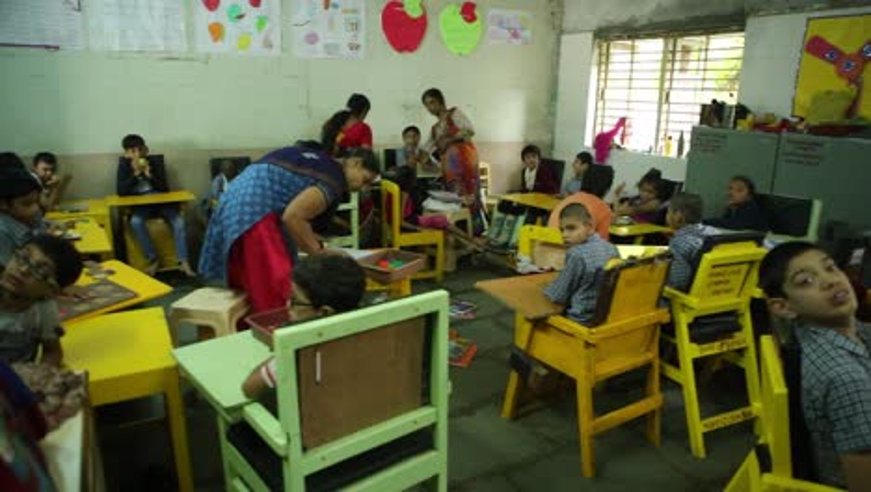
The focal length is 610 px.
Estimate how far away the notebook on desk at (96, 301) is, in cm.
222.5
